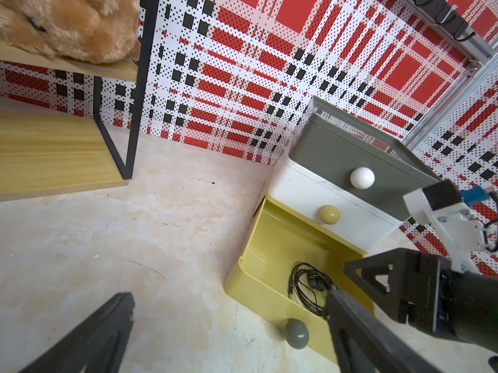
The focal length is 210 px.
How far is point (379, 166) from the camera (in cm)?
28.9
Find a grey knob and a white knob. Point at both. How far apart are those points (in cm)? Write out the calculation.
Grey knob: pixel (296, 333), depth ≈ 24.4 cm
White knob: pixel (362, 177), depth ≈ 28.3 cm
Offset across the image ≈ 19.9 cm
Depth offset = 28.3 − 24.4 = 3.9 cm
Distance = √(offset across the image² + depth offset²) = √(19.9² + 3.9²) = 20.3 cm
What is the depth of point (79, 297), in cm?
22.3
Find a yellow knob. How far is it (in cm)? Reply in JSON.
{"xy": [330, 214], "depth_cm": 32.2}
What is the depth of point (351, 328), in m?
0.08
